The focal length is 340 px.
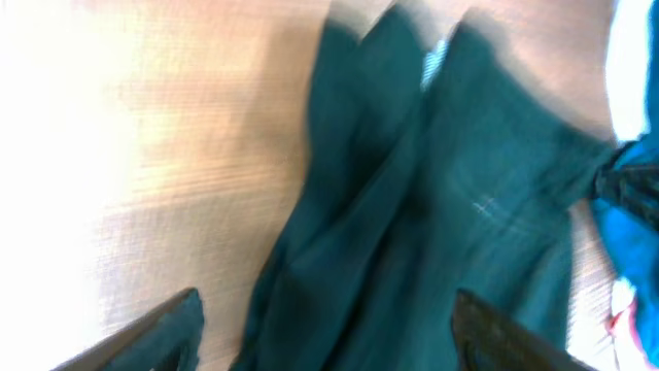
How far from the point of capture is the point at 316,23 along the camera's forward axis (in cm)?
21.0

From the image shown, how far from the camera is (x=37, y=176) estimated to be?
0.480 ft

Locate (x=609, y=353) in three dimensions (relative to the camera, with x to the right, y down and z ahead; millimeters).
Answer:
(348, 209, 414)

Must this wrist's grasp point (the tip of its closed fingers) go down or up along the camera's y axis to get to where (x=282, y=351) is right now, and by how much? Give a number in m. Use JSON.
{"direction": "down", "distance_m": 0.064}

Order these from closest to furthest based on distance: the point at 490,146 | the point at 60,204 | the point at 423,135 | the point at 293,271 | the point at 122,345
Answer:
the point at 122,345, the point at 60,204, the point at 293,271, the point at 423,135, the point at 490,146

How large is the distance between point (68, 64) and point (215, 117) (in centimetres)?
6.8

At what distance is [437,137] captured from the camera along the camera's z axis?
24.3 centimetres

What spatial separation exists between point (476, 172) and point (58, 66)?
0.871 feet

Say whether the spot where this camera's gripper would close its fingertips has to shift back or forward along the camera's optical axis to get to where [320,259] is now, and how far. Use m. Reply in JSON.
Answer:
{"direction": "forward", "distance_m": 0.109}

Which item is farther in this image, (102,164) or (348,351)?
(348,351)

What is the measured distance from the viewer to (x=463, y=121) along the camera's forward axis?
25.9 cm

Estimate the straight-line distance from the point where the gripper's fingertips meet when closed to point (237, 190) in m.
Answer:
0.112

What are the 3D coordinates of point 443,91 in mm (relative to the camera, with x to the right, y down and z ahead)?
(85, -71, 250)

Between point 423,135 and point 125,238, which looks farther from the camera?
point 423,135

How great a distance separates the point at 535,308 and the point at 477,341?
23.6cm

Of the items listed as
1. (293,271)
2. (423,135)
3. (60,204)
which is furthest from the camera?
(423,135)

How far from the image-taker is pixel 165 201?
0.561 ft

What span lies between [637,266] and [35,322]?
1.860 ft

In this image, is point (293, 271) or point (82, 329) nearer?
point (82, 329)

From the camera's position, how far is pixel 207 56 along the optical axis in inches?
7.07

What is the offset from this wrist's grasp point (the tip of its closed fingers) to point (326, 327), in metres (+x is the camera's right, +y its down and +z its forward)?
(-0.001, 0.052, 0.108)

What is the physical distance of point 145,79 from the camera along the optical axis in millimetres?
166

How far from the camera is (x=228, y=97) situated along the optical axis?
185mm

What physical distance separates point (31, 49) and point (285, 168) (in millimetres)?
128

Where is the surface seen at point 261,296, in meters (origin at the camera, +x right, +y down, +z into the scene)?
(-0.041, 0.064, 0.196)

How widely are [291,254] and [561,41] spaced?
14.15 inches

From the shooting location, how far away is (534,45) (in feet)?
1.063
